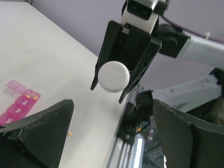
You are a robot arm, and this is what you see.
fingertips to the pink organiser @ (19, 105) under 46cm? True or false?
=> true
